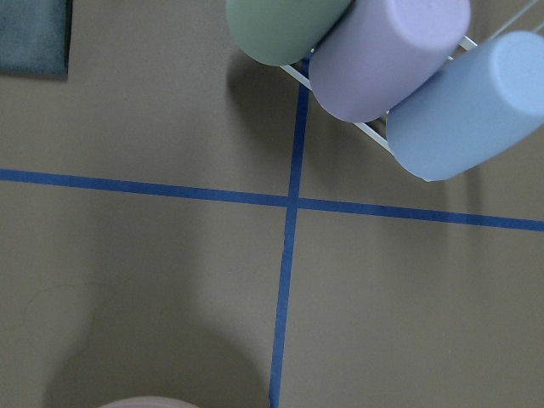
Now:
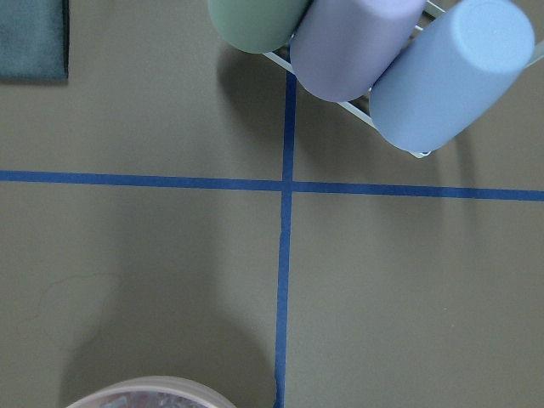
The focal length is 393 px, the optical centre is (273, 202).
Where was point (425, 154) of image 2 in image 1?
[434, 178]
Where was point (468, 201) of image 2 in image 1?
[473, 227]
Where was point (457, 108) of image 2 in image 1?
[484, 143]
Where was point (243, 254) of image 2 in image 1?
[243, 270]
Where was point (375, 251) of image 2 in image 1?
[378, 273]
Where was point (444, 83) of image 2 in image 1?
[474, 117]
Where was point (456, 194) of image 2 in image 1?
[462, 220]
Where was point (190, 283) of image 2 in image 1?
[187, 298]
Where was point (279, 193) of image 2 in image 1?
[284, 209]
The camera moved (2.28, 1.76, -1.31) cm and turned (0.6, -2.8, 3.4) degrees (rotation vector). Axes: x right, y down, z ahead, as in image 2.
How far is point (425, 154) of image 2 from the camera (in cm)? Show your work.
In image 1: (434, 178)
Lens distortion: small
Without the rotation = (434, 178) rotated by (-0.6, 2.8, -3.4) degrees = (455, 171)
Shift in x = 455 - 425 = 30 px
Pixels from centre = 455 - 273 = 182 px
Depth = (focal length · move right - pixels from centre · move ahead) / shift = (393 · 2.28 - 182 · (-1.31)) / 30 = (896.04 - (-238.42)) / 30 = 1134.46 / 30 = 37.8 cm
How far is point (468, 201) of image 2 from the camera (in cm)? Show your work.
In image 1: (473, 227)
Lens distortion: small
Without the rotation = (473, 227) rotated by (-0.6, 2.8, -3.4) degrees = (499, 219)
Shift in x = 499 - 468 = 31 px
Pixels from centre = 499 - 273 = 226 px
Depth = (focal length · move right - pixels from centre · move ahead) / shift = (393 · 2.28 - 226 · (-1.31)) / 31 = (896.04 - (-296.06)) / 31 = 1192.1 / 31 = 38.5 cm
